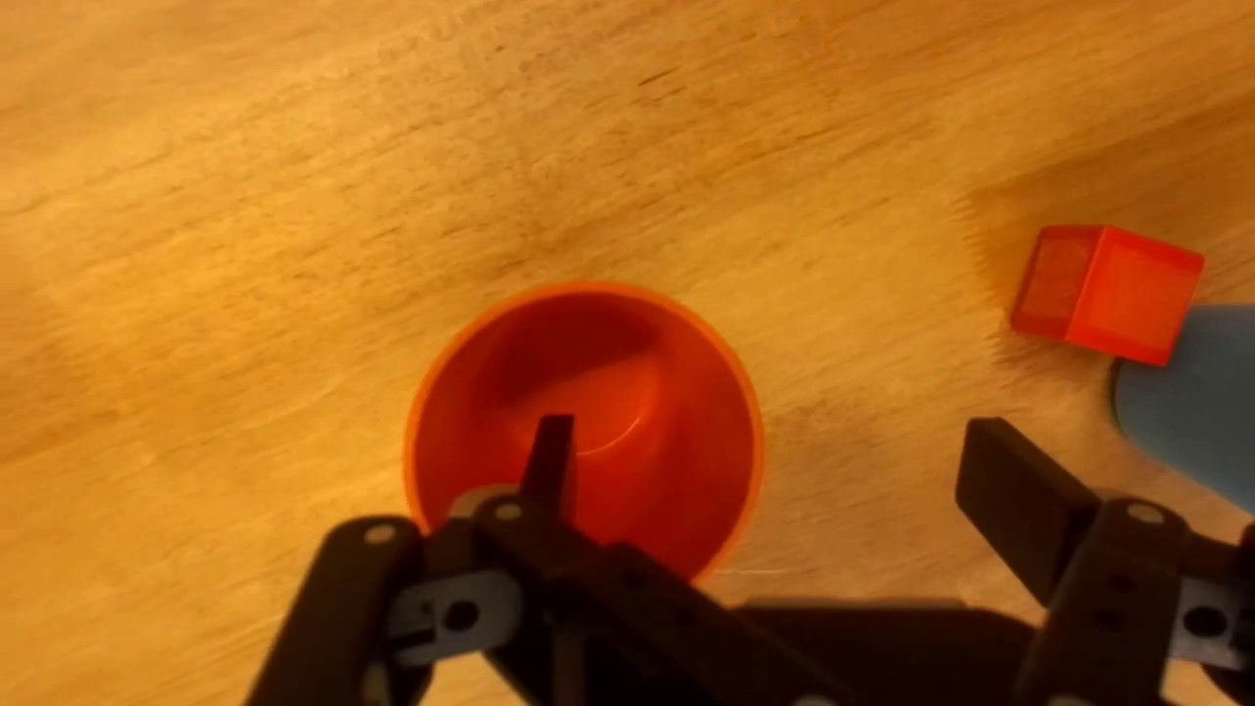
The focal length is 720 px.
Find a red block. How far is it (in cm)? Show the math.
Position in the image: (1118, 295)
Opposite edges: (1089, 348), (1125, 230)
Apparent size = √((1125 - 1089)² + (348 - 230)²) = 123 px
Physical size ≈ 3.7 cm
Distance from the camera = focal length × physical size / apparent size = 720 × 3.7 / 123 = 21.7 cm
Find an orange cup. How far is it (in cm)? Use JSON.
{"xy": [677, 461], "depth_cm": 21.1}
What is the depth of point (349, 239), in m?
0.225
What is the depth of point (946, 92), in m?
0.235
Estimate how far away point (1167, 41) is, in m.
0.239
